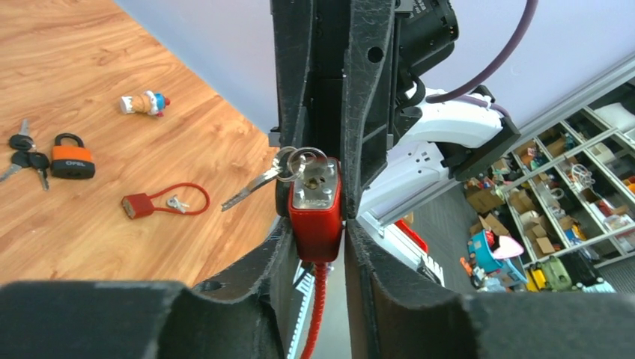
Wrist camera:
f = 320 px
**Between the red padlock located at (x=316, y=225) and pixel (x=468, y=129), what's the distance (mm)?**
358 mm or so.

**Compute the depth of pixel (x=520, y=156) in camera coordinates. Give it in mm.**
Its depth is about 4974 mm.

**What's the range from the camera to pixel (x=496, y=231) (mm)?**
About 4075 mm.

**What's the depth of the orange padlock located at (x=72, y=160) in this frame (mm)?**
Somewhere near 421 mm.

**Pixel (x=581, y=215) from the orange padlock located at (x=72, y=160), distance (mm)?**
Around 5120 mm.

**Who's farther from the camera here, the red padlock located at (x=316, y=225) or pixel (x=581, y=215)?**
Pixel (x=581, y=215), I'd say.

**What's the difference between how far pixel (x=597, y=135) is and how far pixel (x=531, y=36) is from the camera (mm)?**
Roughly 3684 mm.

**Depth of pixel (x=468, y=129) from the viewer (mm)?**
About 413 mm.

